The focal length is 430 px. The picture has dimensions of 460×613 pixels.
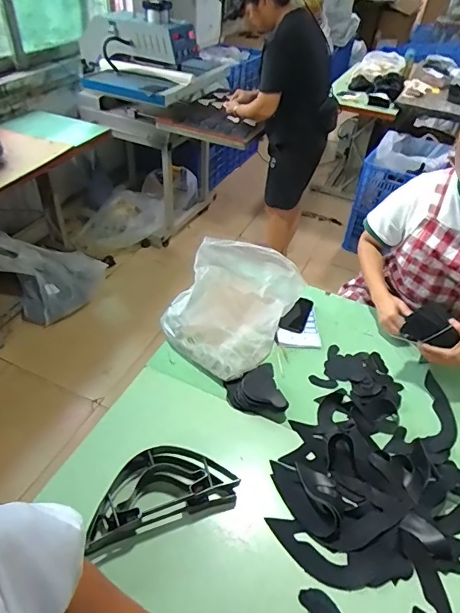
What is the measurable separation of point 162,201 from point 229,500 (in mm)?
1935

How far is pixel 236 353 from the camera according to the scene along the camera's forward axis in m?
1.06

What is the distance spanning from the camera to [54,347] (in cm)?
189.7

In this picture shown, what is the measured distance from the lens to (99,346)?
6.435 ft

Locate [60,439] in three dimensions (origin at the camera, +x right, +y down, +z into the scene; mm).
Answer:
(-698, 551, 1768)

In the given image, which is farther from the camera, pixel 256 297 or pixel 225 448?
pixel 256 297

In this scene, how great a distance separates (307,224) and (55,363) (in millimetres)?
1813

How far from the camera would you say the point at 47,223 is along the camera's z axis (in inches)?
84.00

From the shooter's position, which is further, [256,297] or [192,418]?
[256,297]

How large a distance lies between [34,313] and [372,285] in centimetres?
146.0

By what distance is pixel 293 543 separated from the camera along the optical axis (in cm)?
78.6

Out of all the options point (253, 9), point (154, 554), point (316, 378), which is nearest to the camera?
point (154, 554)

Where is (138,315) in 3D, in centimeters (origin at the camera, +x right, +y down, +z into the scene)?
(-44.6, 4.5, 208.9)

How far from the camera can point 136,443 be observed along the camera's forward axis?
3.012 ft

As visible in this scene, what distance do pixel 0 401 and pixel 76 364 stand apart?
0.33 metres

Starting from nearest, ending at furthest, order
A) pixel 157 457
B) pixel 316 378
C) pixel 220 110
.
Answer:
pixel 157 457 < pixel 316 378 < pixel 220 110

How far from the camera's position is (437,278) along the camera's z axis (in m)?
1.17

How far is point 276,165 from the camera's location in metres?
2.09

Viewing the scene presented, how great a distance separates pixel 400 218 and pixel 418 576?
0.87m

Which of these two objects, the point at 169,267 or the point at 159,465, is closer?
the point at 159,465

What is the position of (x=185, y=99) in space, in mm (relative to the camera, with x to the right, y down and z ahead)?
(-228, -1051, 2177)

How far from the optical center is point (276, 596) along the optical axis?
2.393 feet

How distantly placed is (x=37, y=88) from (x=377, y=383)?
1.61 metres
